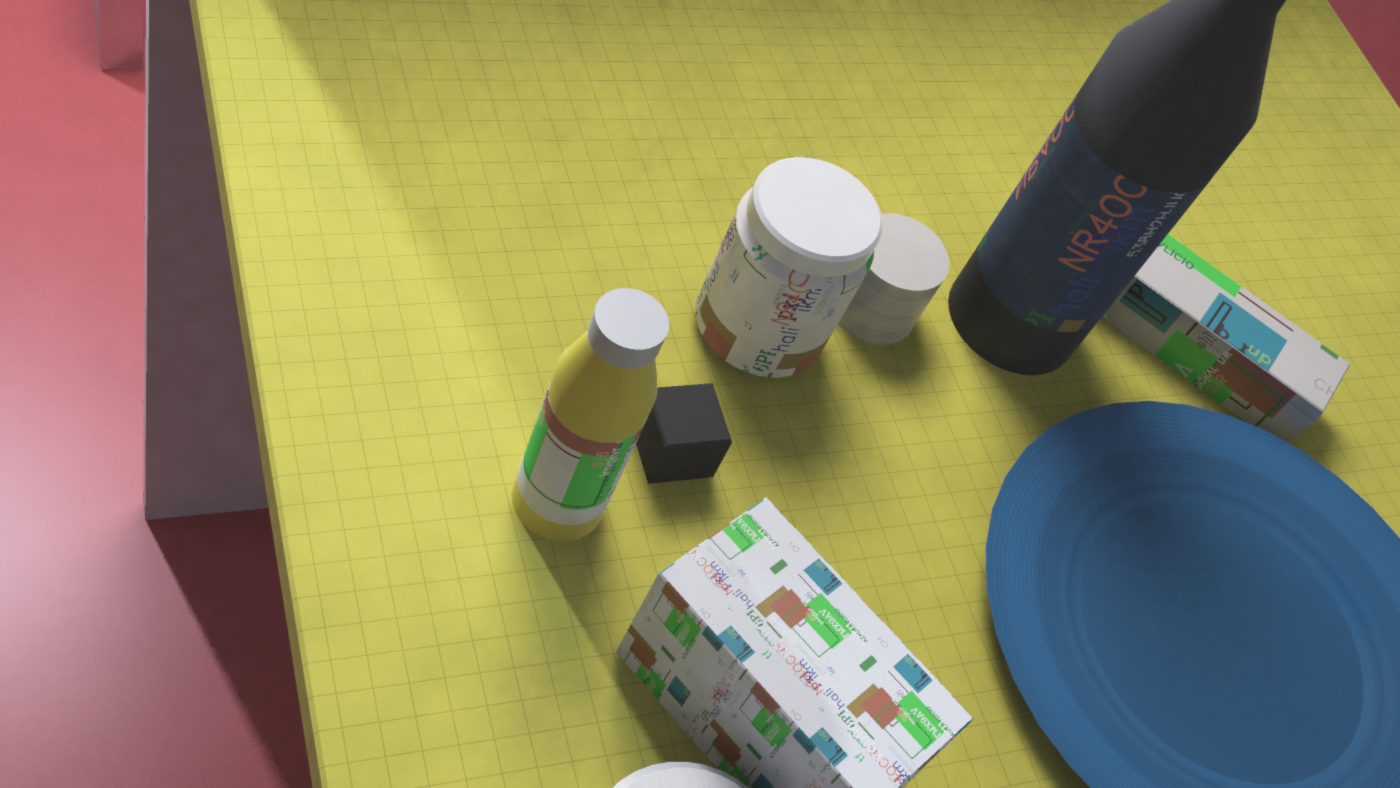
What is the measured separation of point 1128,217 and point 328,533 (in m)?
0.40

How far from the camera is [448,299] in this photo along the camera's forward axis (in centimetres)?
77.5

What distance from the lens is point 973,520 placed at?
0.79m

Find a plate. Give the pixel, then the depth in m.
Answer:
[1197,605], 0.793 m

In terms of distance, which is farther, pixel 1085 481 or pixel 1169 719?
pixel 1085 481

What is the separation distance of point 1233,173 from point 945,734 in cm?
53.0

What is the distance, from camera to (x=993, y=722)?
2.378 ft

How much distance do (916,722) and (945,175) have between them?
0.40 metres

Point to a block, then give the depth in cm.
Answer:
(683, 434), 72.6 cm

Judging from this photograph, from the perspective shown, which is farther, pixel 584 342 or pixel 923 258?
pixel 923 258

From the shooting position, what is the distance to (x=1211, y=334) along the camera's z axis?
2.826 feet

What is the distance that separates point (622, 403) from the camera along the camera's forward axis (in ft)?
2.08

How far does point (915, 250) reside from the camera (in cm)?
81.9

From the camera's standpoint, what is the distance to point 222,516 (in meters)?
1.56

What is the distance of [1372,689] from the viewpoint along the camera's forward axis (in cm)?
79.2

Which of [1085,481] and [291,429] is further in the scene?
[1085,481]

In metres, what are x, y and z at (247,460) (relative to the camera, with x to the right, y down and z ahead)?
(-0.430, 0.063, 1.498)

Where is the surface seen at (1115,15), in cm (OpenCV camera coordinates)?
(28.2, -25.7, 107.1)

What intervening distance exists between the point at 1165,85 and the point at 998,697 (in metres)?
0.29
